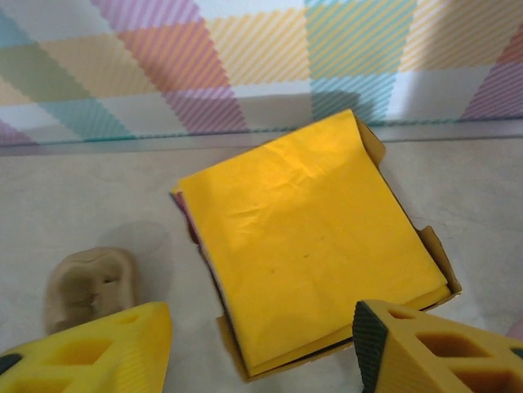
To be in line with the moulded pulp carrier @ (87, 286), the fingertips should slide 20cm to the left.
Depth-wise, along the approach, the shallow cardboard tray @ (443, 255) lies in front of the fingers by 16cm.
With respect to the fingers, the shallow cardboard tray @ (443, 255) is located on the right.
